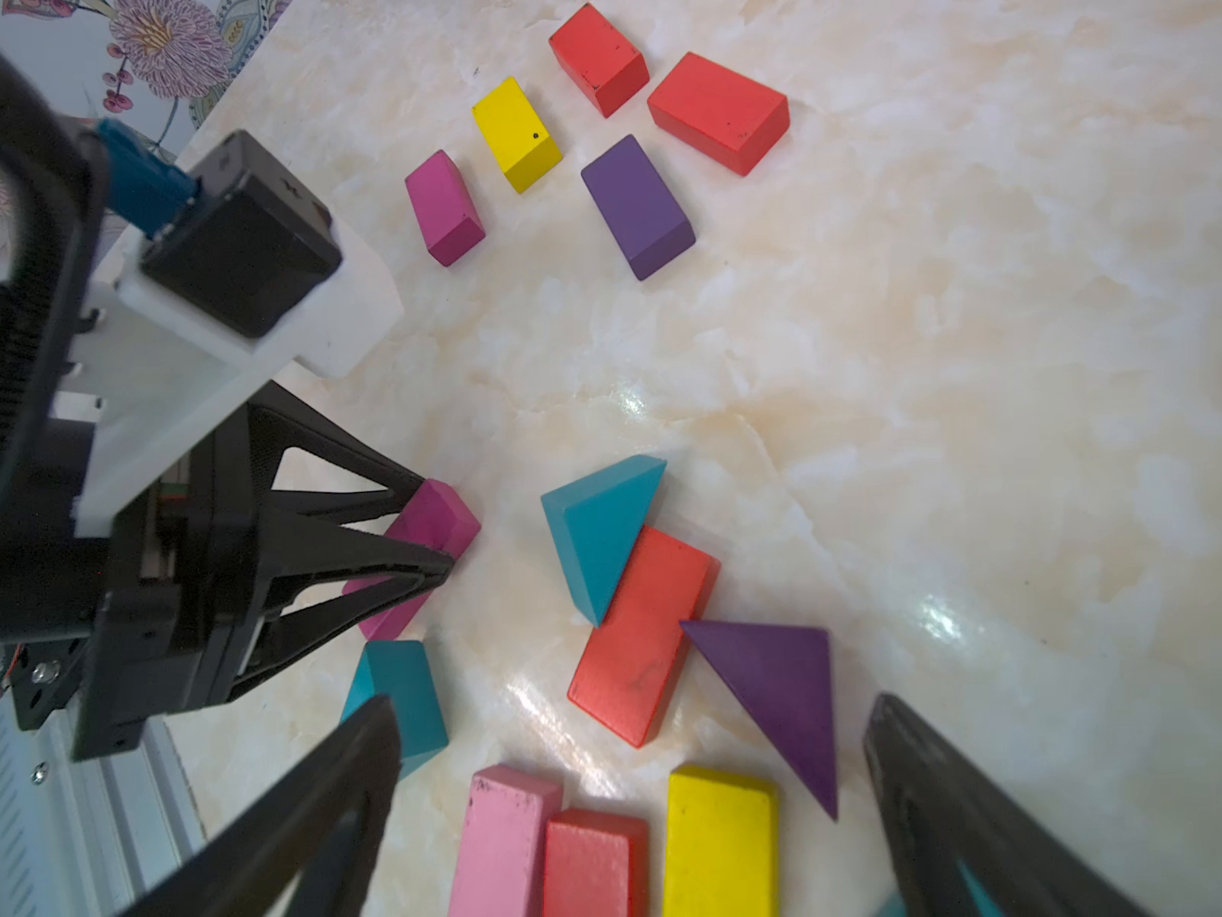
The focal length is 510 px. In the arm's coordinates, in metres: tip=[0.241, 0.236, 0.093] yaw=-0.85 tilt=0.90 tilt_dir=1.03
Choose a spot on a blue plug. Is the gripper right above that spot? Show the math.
Blue plug: pixel (142, 186)
Going straight down, the gripper lands at: (725, 701)
Gap right in the image: about -0.070 m
Gap up in the image: about 0.085 m
Image right, in the arm's axes = (cos(yaw), sin(yaw)) = (cos(-0.85), sin(-0.85)) = (0.660, -0.751)
Image up, in the arm's axes = (-sin(yaw), cos(yaw)) = (0.751, 0.660)
Move = gap right * image right + gap up * image up = -0.070 * (0.660, -0.751) + 0.085 * (0.751, 0.660) = (0.018, 0.109) m
Goal = tip + move = (0.241, 0.236) + (0.018, 0.109) = (0.259, 0.345) m
Length of the move = sqrt(0.018^2 + 0.109^2) = 0.110 m
Lined up (within 0.02 m)? 0.110 >= 0.02, so no
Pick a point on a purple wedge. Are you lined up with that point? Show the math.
Purple wedge: pixel (778, 691)
Going straight down, the gripper lands at: (725, 701)
Gap right in the image: about 0.020 m
Gap up in the image: about 0.005 m
Image right, in the arm's axes = (cos(yaw), sin(yaw)) = (cos(-0.85), sin(-0.85)) = (0.660, -0.751)
Image up, in the arm's axes = (-sin(yaw), cos(yaw)) = (0.751, 0.660)
Move = gap right * image right + gap up * image up = 0.020 * (0.660, -0.751) + 0.005 * (0.751, 0.660) = (0.017, -0.012) m
Goal = tip + move = (0.241, 0.236) + (0.017, -0.012) = (0.258, 0.224) m
Length of the move = sqrt(0.017^2 + (-0.012)^2) = 0.021 m
Lined up (within 0.02 m)? 0.021 >= 0.02, so no
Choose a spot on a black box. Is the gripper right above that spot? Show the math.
Black box: pixel (240, 238)
Going straight down, the gripper lands at: (725, 701)
Gap right in the image: about -0.060 m
Gap up in the image: about 0.080 m
Image right, in the arm's axes = (cos(yaw), sin(yaw)) = (cos(-0.85), sin(-0.85)) = (0.660, -0.751)
Image up, in the arm's axes = (-sin(yaw), cos(yaw)) = (0.751, 0.660)
Move = gap right * image right + gap up * image up = -0.060 * (0.660, -0.751) + 0.080 * (0.751, 0.660) = (0.020, 0.098) m
Goal = tip + move = (0.241, 0.236) + (0.020, 0.098) = (0.261, 0.334) m
Length of the move = sqrt(0.020^2 + 0.098^2) = 0.100 m
Lined up (within 0.02 m)? 0.100 >= 0.02, so no
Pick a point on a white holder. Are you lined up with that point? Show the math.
White holder: pixel (175, 356)
Going straight down, the gripper lands at: (725, 701)
Gap right in the image: about -0.093 m
Gap up in the image: about 0.070 m
Image right, in the arm's axes = (cos(yaw), sin(yaw)) = (cos(-0.85), sin(-0.85)) = (0.660, -0.751)
Image up, in the arm's axes = (-sin(yaw), cos(yaw)) = (0.751, 0.660)
Move = gap right * image right + gap up * image up = -0.093 * (0.660, -0.751) + 0.070 * (0.751, 0.660) = (-0.009, 0.116) m
Goal = tip + move = (0.241, 0.236) + (-0.009, 0.116) = (0.232, 0.352) m
Length of the move = sqrt((-0.009)^2 + 0.116^2) = 0.116 m
Lined up (within 0.02 m)? 0.116 >= 0.02, so no
